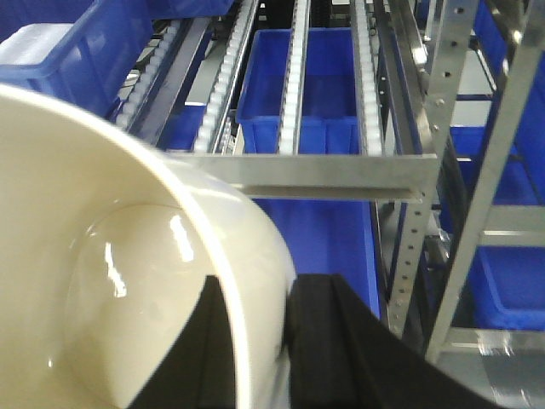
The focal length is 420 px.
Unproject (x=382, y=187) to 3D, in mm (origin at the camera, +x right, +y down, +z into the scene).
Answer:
(168, -5, 643)

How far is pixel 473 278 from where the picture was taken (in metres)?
1.04

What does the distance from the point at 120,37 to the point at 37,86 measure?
289mm

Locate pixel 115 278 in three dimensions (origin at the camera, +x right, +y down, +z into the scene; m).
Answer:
(-0.064, 0.036, 0.173)

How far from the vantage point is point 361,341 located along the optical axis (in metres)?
0.08

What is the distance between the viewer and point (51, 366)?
0.533 ft

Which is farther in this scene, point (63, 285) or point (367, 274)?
point (367, 274)

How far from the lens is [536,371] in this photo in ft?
3.48

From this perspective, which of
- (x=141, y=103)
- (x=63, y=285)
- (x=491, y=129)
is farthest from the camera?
(x=141, y=103)

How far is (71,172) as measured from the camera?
0.471ft

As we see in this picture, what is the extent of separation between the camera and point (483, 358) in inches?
40.99

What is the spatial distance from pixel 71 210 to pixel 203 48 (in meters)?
0.83

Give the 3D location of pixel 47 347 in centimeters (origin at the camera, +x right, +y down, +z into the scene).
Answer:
(-8.7, 6.1, 16.4)

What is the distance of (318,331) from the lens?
8.9 centimetres

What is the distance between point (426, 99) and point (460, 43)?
0.315 ft

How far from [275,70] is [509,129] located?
944mm

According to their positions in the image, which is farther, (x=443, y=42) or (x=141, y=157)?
(x=443, y=42)

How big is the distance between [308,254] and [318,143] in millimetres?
297

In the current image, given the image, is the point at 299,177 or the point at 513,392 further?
the point at 513,392

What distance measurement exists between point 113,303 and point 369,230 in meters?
0.88

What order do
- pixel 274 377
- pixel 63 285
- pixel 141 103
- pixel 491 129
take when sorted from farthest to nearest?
pixel 141 103, pixel 491 129, pixel 63 285, pixel 274 377

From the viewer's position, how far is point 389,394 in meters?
0.06

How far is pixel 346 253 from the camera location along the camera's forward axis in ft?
3.71
